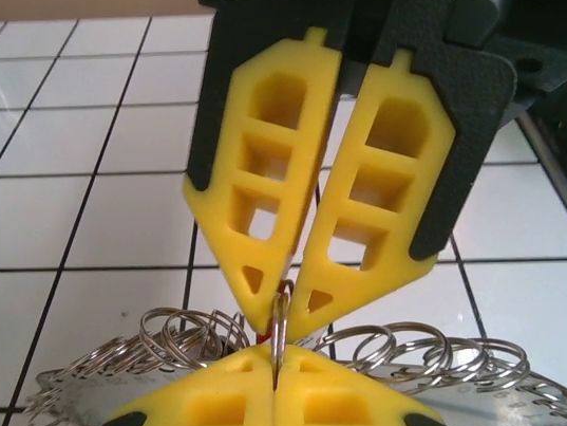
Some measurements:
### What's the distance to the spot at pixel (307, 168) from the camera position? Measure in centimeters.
8.5 centimeters.

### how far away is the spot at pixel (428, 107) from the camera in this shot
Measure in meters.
0.080 meters.

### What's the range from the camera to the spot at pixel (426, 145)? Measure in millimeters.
81 millimeters.

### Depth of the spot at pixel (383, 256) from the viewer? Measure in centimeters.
8.6 centimeters.

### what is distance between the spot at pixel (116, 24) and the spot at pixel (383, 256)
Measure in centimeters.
58.3 centimeters.

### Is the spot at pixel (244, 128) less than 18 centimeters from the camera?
Yes.

